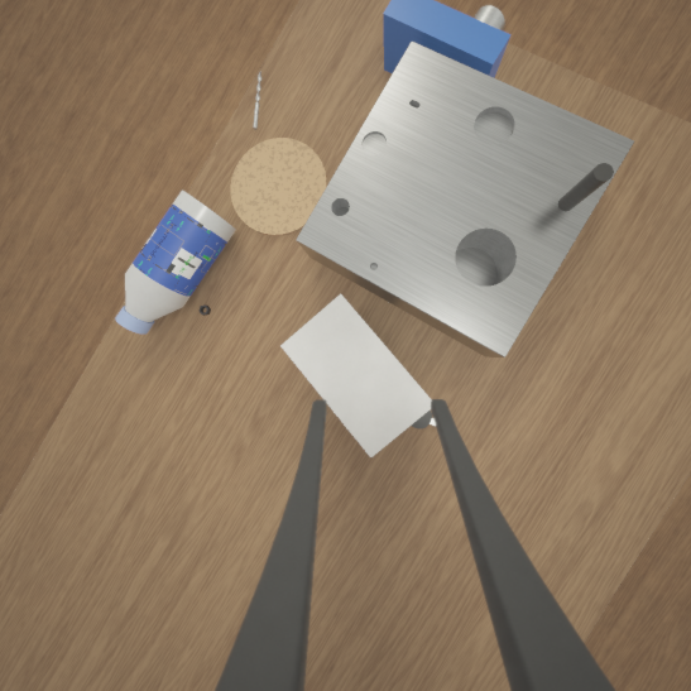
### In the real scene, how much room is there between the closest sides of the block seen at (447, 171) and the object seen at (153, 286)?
2.9 inches

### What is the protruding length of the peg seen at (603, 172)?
1.8 inches

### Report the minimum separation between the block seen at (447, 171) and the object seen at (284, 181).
0.6 inches

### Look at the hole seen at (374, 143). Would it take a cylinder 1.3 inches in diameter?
no

